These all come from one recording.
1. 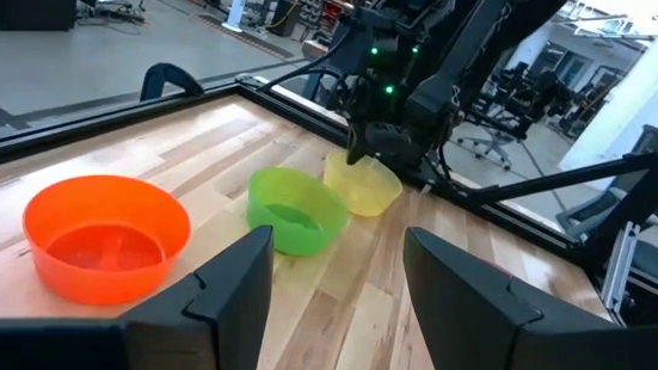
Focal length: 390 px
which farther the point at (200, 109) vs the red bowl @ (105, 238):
point at (200, 109)
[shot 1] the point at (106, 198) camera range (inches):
13.1
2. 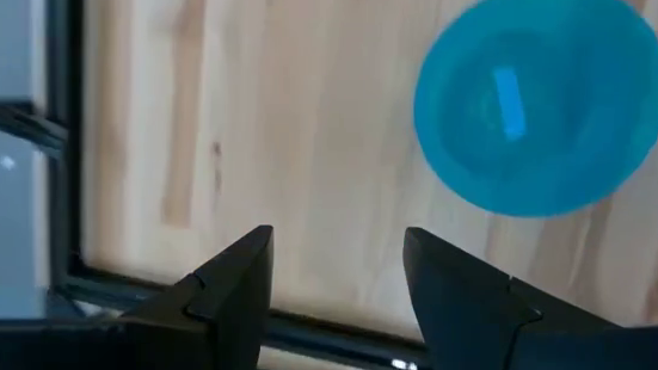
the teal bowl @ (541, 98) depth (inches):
9.4
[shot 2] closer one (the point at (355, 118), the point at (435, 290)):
point at (435, 290)
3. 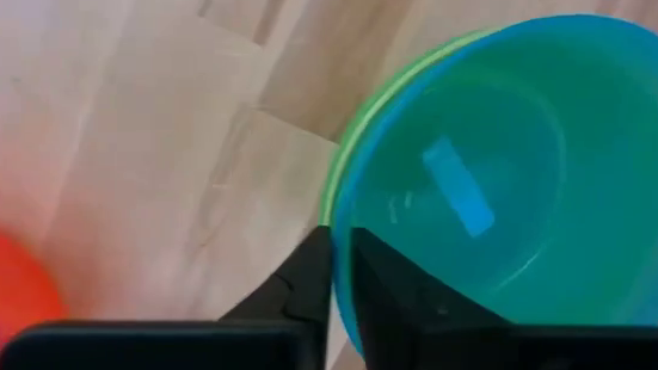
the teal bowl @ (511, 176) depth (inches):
5.8
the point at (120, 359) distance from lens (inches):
1.4
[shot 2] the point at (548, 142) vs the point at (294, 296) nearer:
point at (548, 142)
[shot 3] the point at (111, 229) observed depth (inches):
5.5
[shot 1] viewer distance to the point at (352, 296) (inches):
15.8
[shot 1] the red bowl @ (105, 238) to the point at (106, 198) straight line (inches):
1.4
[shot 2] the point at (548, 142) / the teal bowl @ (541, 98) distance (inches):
1.1
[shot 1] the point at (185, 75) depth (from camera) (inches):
24.6
